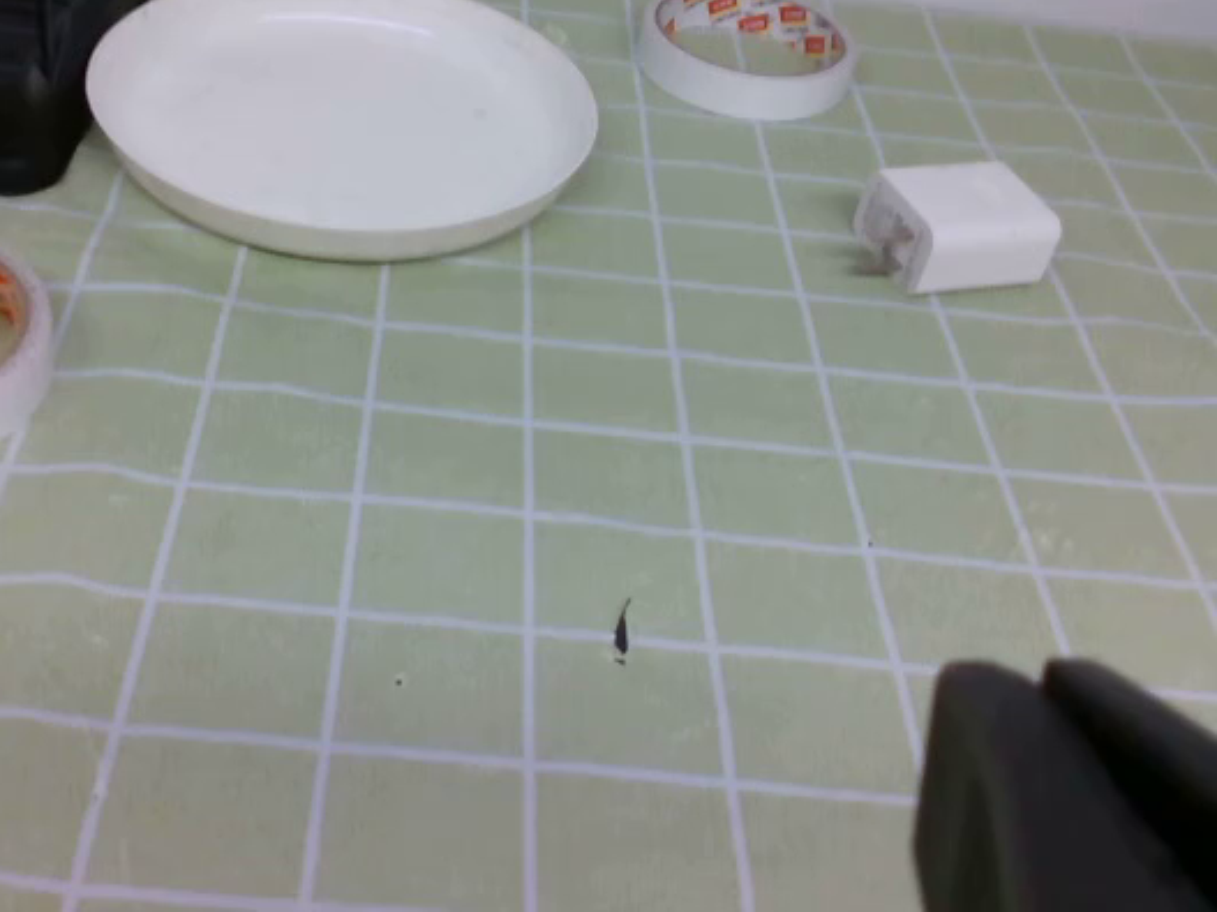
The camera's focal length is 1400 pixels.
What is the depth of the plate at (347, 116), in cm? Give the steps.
Actual span ≈ 18.4 cm
Edge pixels: (89, 91), (592, 141)
Span in the image = √((592 - 89)² + (141 - 91)²) = 505 px
Depth = focal length × actual span / span in the image = 1400 × 18.4 / 505 = 51.0 cm
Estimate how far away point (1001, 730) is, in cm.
10.1
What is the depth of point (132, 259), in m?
0.456
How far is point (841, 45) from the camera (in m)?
0.611
